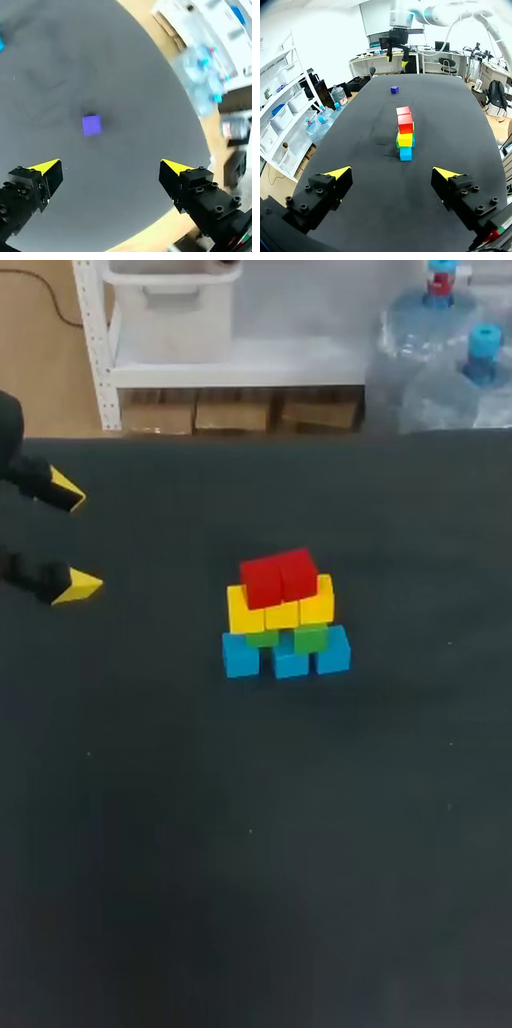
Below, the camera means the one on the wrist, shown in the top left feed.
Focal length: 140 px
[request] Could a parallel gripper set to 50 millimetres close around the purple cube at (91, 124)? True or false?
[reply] true
